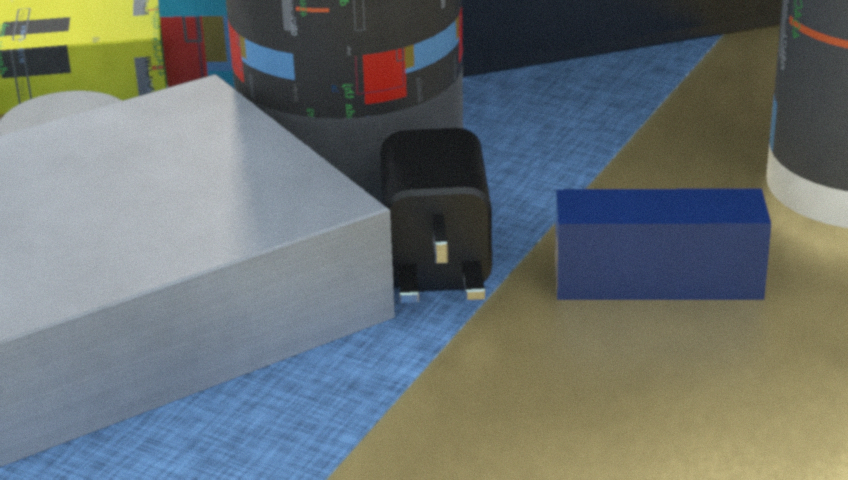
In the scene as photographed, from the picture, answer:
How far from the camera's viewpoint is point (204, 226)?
20.84 inches

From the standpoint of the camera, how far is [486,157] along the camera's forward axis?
25.78 inches

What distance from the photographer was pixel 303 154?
0.57m

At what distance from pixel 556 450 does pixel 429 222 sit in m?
0.10

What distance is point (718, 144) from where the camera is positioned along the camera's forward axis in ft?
2.17

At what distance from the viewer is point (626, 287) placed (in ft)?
1.85

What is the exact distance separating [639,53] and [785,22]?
0.474 ft

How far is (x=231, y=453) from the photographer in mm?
499

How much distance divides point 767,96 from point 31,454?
0.35 meters

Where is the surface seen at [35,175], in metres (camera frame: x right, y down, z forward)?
(-0.132, -0.022, 0.561)

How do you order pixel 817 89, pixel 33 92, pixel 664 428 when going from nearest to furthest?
pixel 664 428
pixel 817 89
pixel 33 92

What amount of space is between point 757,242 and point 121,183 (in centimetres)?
21.4

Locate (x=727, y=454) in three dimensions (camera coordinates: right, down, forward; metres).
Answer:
(0.091, 0.064, 0.494)

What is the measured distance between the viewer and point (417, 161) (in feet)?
1.86

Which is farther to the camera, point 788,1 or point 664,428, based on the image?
point 788,1

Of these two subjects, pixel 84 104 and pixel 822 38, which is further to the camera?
pixel 84 104

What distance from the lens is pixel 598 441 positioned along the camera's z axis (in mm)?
501
